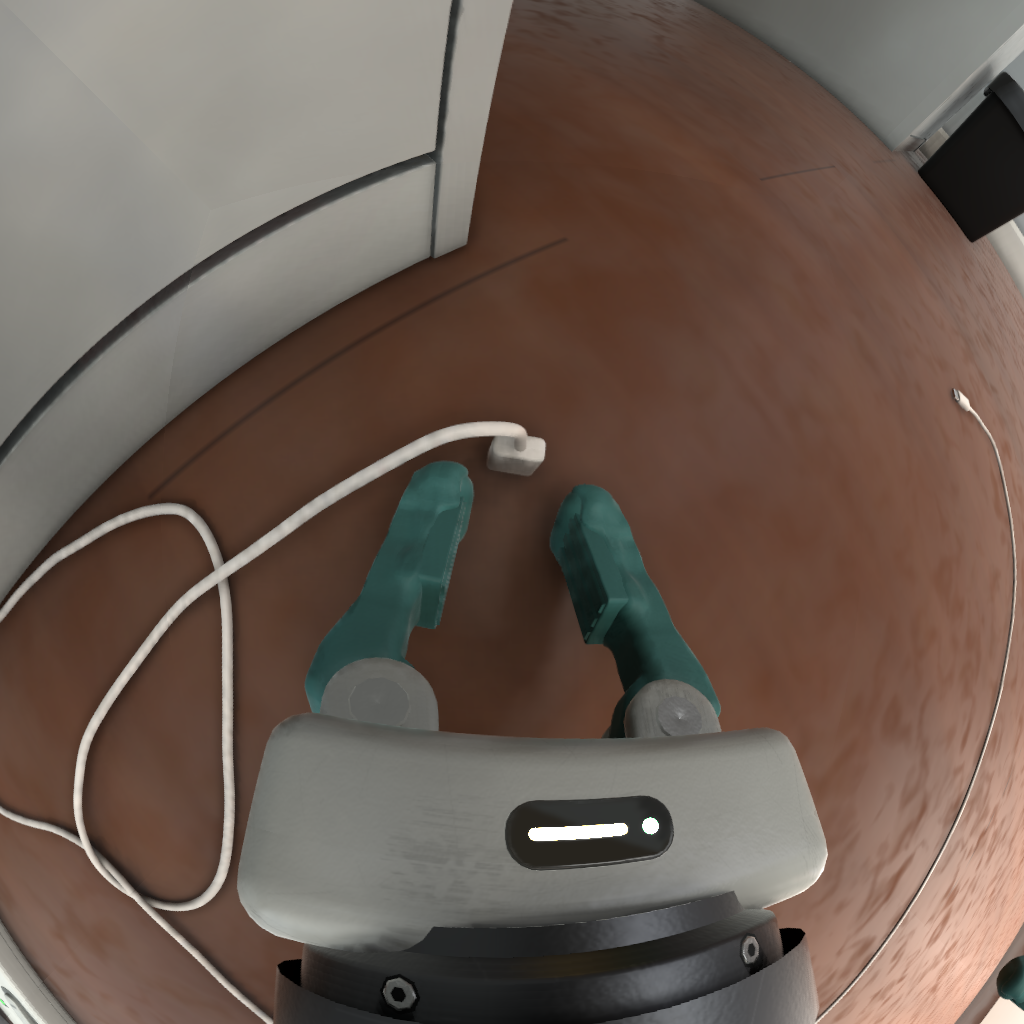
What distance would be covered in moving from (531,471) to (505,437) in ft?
0.051

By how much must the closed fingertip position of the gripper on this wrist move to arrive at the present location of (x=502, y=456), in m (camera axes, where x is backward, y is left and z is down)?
(-0.002, 0.003, -0.015)

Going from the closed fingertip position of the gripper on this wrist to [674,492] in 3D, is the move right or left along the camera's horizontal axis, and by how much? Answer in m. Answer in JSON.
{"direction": "right", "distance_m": 0.057}

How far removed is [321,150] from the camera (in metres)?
0.076

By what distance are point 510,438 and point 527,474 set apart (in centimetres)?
1.7

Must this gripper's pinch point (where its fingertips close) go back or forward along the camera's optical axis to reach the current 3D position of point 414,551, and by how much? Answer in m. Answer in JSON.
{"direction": "back", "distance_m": 0.033}

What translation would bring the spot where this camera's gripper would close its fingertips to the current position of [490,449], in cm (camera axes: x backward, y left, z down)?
(-0.9, 0.7, -1.8)

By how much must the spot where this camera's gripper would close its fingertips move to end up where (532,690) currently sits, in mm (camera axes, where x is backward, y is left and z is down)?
(-6, -6, 56)

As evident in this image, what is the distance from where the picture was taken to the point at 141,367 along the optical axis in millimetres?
93

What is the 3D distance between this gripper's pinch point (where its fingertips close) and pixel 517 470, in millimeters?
17

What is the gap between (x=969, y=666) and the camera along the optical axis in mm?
177

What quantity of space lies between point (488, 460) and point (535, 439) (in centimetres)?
1.7

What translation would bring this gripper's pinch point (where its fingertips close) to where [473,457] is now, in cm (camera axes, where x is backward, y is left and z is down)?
(-1.6, 1.2, -1.6)

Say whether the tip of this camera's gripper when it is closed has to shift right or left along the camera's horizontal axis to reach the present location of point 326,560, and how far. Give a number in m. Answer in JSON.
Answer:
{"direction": "left", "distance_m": 0.056}

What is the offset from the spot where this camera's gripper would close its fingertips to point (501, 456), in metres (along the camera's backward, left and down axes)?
(-0.002, 0.003, -0.015)

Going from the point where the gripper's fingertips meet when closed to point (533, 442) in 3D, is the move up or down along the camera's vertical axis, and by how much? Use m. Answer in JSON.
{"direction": "up", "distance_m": 0.019}

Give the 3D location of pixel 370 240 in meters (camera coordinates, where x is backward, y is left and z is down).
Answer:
(-0.121, 0.046, -0.088)

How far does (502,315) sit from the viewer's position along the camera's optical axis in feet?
0.495

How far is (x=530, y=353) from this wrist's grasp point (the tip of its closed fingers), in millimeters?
61

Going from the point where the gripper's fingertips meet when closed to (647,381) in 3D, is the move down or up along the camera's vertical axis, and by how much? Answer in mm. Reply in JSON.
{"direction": "up", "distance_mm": 48}
